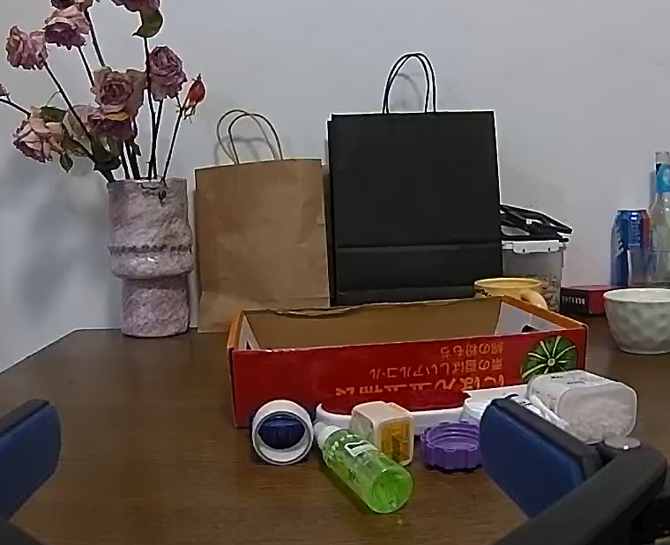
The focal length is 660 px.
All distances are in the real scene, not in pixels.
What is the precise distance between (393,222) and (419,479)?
57.3 centimetres

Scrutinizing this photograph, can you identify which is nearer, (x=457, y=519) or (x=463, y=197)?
(x=457, y=519)

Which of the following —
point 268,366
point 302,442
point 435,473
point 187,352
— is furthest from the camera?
point 187,352

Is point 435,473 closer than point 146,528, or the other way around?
point 146,528

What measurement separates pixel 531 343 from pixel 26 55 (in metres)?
0.779

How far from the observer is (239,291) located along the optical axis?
1015mm

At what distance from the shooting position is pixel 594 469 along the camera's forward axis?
0.102m

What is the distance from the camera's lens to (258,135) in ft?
3.470

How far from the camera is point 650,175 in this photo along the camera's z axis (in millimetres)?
1097

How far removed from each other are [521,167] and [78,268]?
780mm

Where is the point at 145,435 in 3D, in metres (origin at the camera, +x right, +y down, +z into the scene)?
(-0.163, 0.143, 0.547)

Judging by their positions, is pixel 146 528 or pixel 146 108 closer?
pixel 146 528

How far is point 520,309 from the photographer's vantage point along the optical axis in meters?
0.748

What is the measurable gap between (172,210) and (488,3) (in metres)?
0.643

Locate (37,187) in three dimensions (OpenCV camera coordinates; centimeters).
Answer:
(-51.5, -14.6, 105.5)

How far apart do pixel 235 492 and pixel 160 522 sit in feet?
0.203

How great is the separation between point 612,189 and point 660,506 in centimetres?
111.6

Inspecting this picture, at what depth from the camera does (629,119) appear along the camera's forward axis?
1.085 metres

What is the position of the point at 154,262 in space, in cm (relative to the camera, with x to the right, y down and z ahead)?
(-26.7, -1.4, 95.3)

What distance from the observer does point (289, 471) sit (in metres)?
0.467

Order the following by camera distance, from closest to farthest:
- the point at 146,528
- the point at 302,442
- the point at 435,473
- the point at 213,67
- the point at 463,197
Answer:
the point at 146,528
the point at 435,473
the point at 302,442
the point at 463,197
the point at 213,67

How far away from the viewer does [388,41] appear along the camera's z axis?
1055 mm

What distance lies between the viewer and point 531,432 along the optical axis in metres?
0.124
